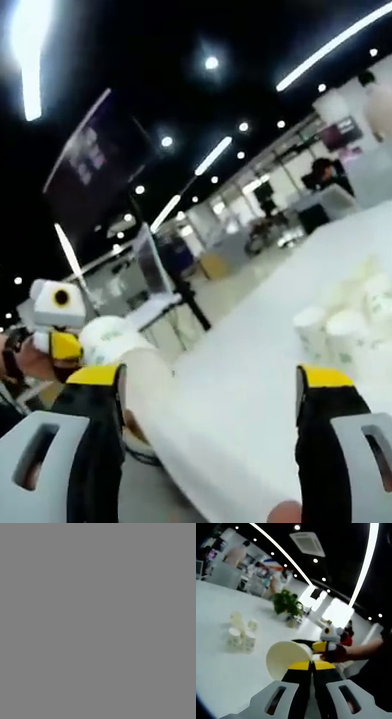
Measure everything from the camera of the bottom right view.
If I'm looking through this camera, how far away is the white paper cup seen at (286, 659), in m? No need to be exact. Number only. 0.12
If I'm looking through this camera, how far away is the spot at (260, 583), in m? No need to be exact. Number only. 2.54
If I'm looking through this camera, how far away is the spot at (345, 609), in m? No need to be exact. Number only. 4.49
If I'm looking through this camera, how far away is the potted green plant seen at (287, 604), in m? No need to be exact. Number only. 0.82
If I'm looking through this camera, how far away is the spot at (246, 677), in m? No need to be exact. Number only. 0.22
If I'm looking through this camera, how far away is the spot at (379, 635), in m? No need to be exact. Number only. 3.01
